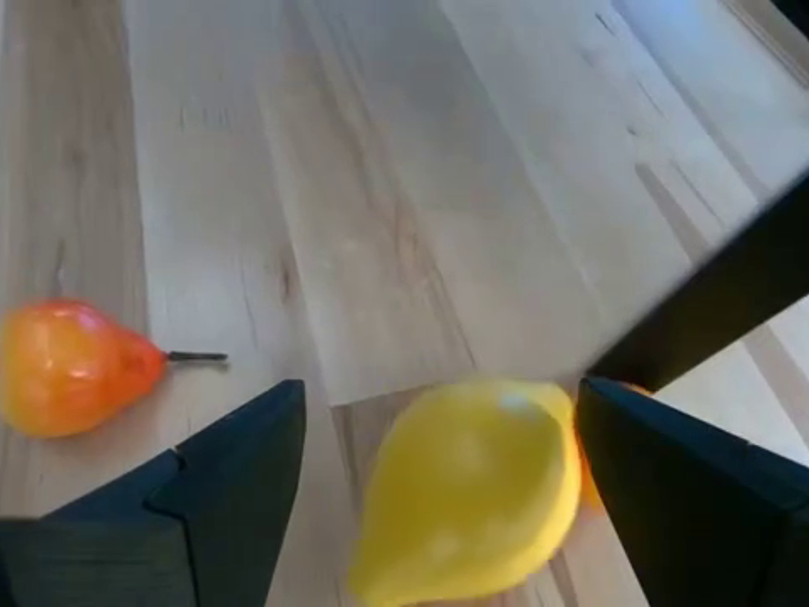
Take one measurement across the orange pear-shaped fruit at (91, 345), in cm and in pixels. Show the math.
True span: about 2.9 cm
Edge pixels: (67, 300), (125, 408)
Apparent span = sqrt((125 - 67)^2 + (408 - 300)^2) = 123 px
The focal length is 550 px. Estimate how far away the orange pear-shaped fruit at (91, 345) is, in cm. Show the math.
Distance from the camera = focal length * true span / apparent span = 550 * 2.9 / 123 = 13.0 cm
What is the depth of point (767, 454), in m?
0.07
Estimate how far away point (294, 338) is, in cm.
15.9
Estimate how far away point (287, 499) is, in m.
0.09
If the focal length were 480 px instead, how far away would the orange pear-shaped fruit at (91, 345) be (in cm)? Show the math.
Distance from the camera = focal length * true span / apparent span = 480 * 2.9 / 123 = 11.3 cm
